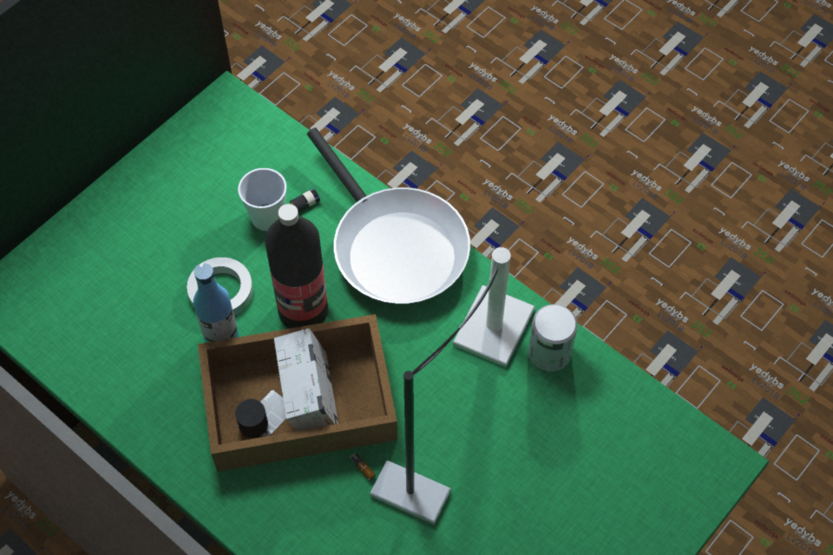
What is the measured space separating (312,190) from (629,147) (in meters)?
1.181

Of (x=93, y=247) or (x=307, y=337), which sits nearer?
(x=307, y=337)

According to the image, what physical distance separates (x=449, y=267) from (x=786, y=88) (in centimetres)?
147.6

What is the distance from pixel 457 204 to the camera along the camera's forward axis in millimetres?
3247

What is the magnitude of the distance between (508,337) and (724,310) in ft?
3.270

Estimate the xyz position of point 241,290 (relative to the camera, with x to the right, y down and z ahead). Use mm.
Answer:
(-305, 22, 2310)

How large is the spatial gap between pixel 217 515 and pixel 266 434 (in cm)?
15.6

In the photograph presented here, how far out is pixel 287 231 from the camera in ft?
6.775

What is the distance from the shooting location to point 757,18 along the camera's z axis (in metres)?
3.547

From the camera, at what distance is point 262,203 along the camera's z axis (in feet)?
7.946

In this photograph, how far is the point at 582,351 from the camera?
2.275 metres

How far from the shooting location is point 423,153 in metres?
3.325

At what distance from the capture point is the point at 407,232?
2.393 metres

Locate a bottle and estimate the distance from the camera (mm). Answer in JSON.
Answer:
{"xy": [213, 307], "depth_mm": 2143}

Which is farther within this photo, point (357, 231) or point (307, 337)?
point (357, 231)

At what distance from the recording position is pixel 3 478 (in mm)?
2886

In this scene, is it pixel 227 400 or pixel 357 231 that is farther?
pixel 357 231

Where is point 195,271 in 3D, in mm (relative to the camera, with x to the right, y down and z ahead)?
(-348, -9, 2089)
